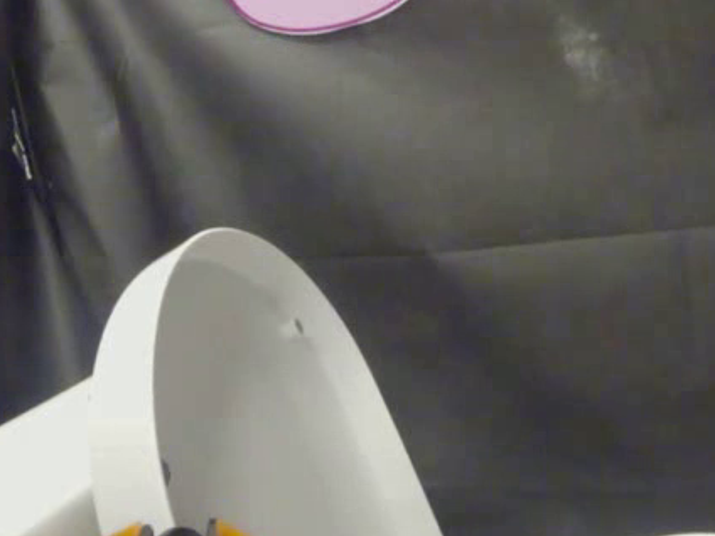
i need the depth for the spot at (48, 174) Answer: 63.1 cm.
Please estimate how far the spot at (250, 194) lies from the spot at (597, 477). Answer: 64.3 cm.
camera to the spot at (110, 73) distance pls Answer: 66.5 cm.
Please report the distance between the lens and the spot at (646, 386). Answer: 62.9 cm.
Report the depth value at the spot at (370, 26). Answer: 64.0 cm.
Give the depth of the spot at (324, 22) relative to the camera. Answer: 65.2 cm.
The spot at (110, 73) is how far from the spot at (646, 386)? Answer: 84.6 cm.
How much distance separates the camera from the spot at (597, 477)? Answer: 66.2 cm.
